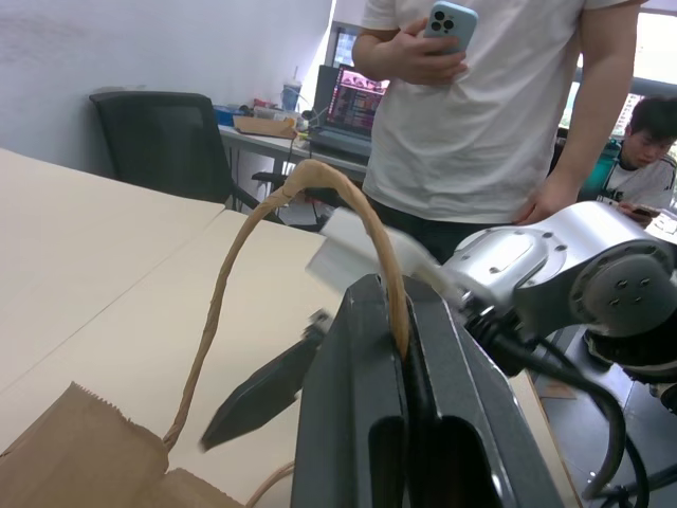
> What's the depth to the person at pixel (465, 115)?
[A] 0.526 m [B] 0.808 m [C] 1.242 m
B
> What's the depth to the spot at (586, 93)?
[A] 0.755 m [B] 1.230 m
A
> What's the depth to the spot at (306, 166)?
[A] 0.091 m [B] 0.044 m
A
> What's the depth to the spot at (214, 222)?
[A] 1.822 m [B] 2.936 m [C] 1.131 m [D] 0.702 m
D
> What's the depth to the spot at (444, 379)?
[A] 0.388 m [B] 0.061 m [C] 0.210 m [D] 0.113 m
B
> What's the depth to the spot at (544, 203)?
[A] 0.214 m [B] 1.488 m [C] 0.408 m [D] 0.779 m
D
